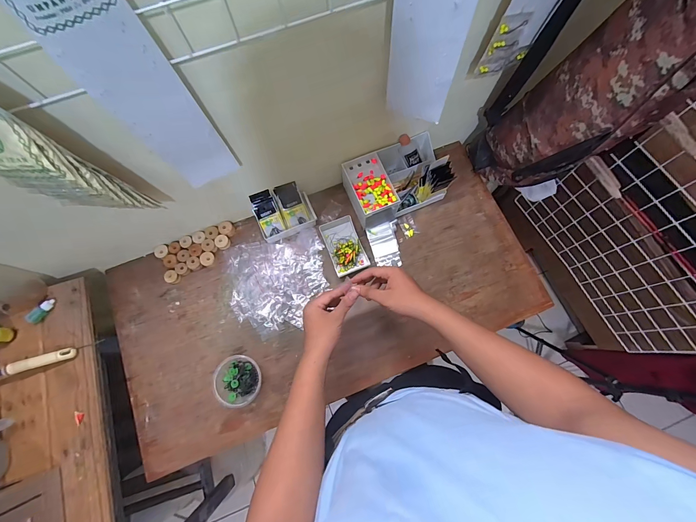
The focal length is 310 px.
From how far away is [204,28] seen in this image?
37.1 cm

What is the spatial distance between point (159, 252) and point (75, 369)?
0.954 ft

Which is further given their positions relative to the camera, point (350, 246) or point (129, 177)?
point (350, 246)

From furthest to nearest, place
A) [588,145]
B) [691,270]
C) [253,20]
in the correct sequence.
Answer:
[691,270], [588,145], [253,20]

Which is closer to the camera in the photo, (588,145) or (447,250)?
(588,145)

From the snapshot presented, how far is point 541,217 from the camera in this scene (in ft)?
3.401

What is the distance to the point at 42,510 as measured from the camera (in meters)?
0.536

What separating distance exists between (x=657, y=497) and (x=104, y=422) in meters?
0.831

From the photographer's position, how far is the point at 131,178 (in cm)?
53.0

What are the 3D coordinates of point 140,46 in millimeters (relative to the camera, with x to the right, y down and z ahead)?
(-220, -227, 328)

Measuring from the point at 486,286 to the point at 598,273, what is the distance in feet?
1.479

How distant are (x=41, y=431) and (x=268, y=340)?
453 mm

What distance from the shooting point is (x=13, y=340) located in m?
0.658

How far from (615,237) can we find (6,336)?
1.440 m

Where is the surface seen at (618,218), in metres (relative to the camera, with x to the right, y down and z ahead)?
(0.688, -0.107, 0.787)

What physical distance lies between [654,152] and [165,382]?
3.876ft

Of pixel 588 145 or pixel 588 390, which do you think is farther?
pixel 588 145

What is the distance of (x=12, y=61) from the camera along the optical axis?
33.6 centimetres

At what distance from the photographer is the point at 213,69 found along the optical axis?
0.432 metres

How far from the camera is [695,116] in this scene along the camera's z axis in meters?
0.557

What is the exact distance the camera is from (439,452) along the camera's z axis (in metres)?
0.284

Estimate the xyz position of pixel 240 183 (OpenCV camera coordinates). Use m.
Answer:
(-0.241, -0.174, 0.695)

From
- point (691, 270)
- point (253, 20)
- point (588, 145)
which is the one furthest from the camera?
point (691, 270)
